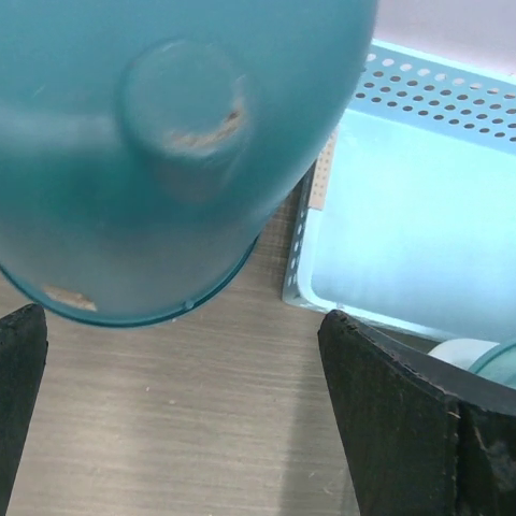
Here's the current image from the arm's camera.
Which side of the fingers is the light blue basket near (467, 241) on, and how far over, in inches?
10.0 inches right
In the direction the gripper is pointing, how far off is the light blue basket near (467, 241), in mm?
201 millimeters
